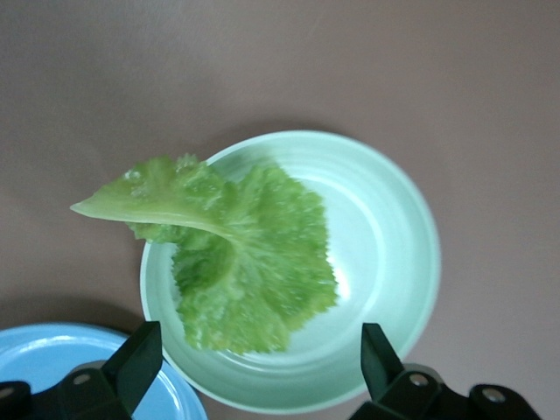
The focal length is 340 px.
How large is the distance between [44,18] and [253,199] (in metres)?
0.159

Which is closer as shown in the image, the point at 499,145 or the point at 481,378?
the point at 499,145

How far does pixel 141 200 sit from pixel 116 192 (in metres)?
0.012

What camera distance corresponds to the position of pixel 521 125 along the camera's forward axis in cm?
25.5

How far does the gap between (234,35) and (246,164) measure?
8.2cm

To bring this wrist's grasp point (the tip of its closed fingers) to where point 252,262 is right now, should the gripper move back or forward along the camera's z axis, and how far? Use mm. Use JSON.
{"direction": "forward", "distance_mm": 56}

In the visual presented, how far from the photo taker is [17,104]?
0.202m

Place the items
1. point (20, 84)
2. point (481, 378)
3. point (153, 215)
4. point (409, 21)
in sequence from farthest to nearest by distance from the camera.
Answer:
point (481, 378), point (409, 21), point (20, 84), point (153, 215)

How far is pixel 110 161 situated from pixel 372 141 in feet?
0.579

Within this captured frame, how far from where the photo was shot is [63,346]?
224 mm

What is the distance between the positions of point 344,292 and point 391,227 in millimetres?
60

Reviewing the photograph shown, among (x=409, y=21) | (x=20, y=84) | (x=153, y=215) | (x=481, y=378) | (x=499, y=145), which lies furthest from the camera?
(x=481, y=378)

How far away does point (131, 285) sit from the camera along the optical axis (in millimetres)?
236

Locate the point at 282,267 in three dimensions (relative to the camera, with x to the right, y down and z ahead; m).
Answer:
(0.000, 0.036, 0.228)

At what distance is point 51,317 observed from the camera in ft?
0.763

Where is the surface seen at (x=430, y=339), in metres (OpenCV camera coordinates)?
(0.124, 0.105, 0.283)

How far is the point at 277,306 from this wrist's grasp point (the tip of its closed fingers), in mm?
68

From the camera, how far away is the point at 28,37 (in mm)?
196

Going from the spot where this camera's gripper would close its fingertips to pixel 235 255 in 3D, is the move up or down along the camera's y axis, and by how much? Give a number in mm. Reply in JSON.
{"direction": "up", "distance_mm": 36}

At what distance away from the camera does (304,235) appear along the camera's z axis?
0.231 m

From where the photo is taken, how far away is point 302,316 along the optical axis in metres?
0.238

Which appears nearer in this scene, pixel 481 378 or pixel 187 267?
pixel 187 267

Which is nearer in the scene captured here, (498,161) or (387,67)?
(387,67)

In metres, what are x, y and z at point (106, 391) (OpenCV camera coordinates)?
(-0.050, 0.051, 0.096)

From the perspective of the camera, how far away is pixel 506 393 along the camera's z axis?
94mm

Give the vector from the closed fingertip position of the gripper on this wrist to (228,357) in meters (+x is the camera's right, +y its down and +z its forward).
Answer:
(-0.029, 0.042, 0.081)

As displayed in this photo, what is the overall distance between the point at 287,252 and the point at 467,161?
153 millimetres
